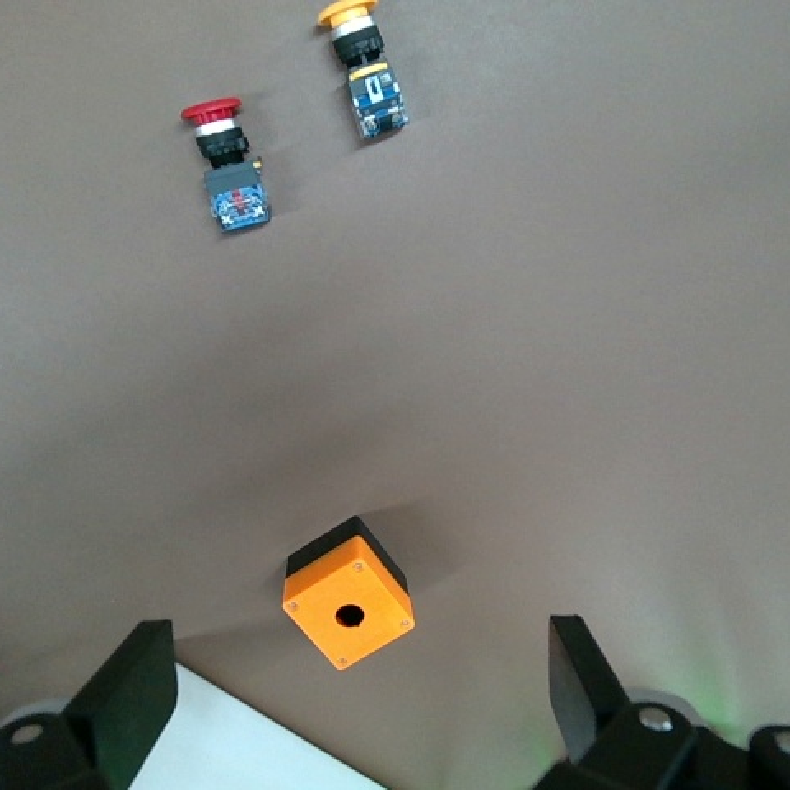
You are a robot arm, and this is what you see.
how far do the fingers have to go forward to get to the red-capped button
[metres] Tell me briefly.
0.247 m more.

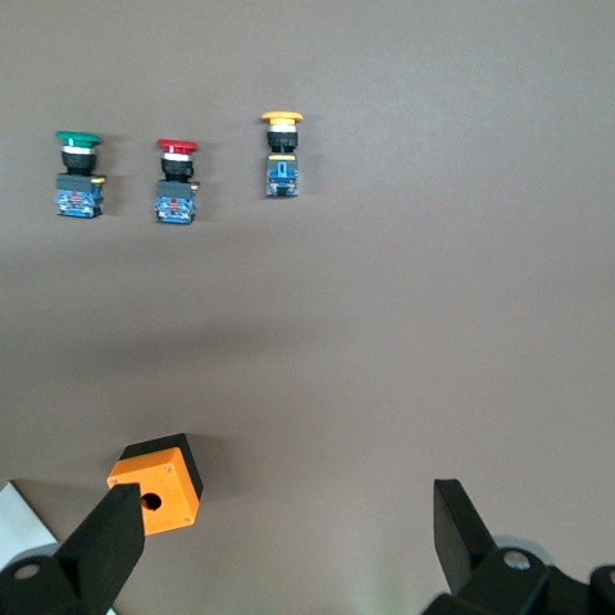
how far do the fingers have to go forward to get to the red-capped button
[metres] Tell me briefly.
0.317 m more.

